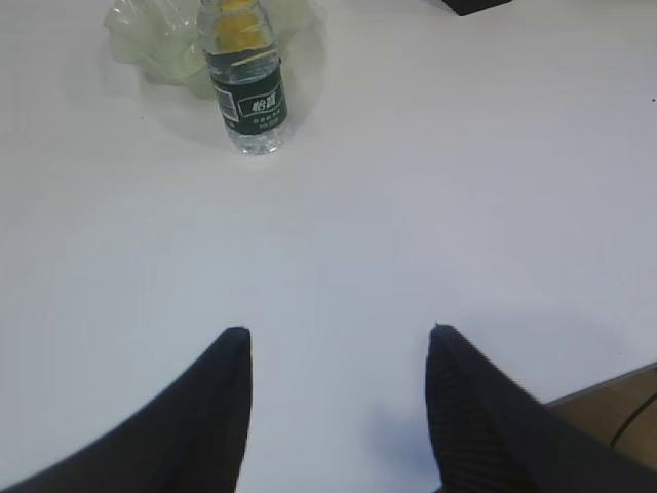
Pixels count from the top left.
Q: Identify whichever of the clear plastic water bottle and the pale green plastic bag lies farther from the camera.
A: The pale green plastic bag lies farther out.
